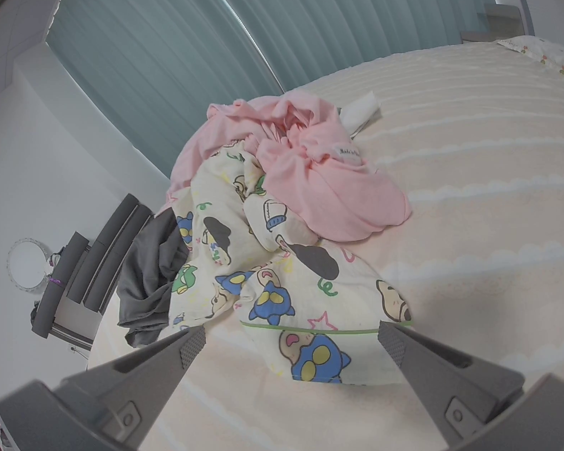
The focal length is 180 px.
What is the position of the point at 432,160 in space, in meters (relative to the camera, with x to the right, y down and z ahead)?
(0.173, -0.077, 0.170)

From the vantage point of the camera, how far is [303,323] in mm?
141

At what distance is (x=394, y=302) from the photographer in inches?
4.54

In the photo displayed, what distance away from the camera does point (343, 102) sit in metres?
0.410

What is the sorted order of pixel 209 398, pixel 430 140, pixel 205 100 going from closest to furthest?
1. pixel 209 398
2. pixel 430 140
3. pixel 205 100

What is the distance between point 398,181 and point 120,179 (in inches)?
90.93

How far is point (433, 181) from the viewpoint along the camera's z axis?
155 mm

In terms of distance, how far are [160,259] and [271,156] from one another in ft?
0.668

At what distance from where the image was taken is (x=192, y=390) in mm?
143

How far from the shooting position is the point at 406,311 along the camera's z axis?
106 millimetres

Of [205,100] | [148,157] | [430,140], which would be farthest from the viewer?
[148,157]

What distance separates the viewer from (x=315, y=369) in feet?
0.362

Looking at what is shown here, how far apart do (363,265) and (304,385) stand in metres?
0.107

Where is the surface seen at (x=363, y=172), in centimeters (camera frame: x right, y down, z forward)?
(6.6, -4.3, 14.0)

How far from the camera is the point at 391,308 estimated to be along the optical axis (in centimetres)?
11.4

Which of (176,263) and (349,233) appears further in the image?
(176,263)

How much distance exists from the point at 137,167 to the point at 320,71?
6.623 feet

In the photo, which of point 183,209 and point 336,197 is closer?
point 336,197

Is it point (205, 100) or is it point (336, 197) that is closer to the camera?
point (336, 197)

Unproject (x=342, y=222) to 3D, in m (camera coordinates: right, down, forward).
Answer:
(0.047, -0.003, 0.141)

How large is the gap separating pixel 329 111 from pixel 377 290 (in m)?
0.189

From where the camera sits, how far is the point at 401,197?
0.141 m

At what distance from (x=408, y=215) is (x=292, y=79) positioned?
1.321m
